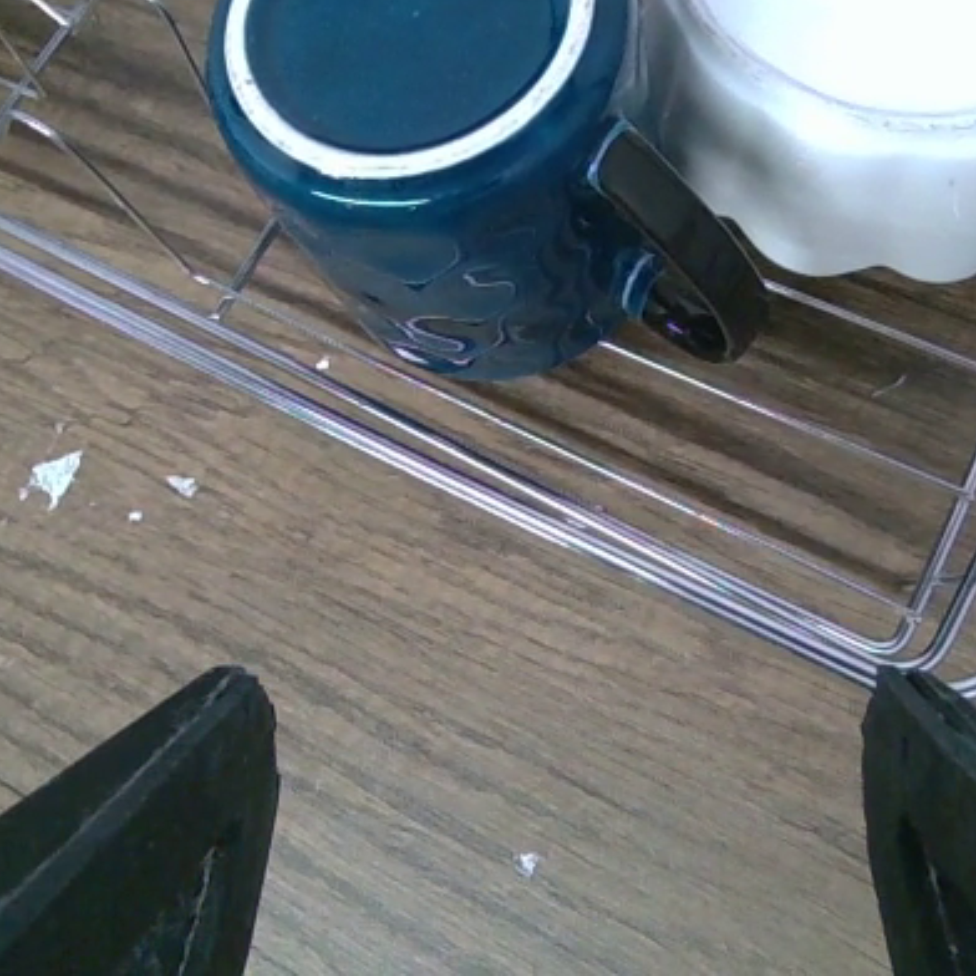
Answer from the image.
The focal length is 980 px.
How far does the arm still need to advance before the fingertips are even with the dark blue mug at (427, 85), in inches? Roughly is fine. Just the number. Answer: 4
Say the move that gets the fingers lined up with the white scalloped dish at (919, 18). Use inches. Roughly is fine. Just the number. Count left and down as positive. Answer: [-3, -2]
How far does the hand need to go straight ahead to be even with the white scalloped dish at (919, 18), in inches? Roughly is fine. Just the number. Answer: 6
how much to nudge the hand left or right for the dark blue mug at (427, 85)
Use inches. Roughly is fine. Just the number. Count left as positive. Answer: +1
What is the up/down distance the TCP must travel in the tool frame to align with the dark blue mug at (427, 85), in inches? Roughly is fine. Just the number. Count down as positive. Answer: -2
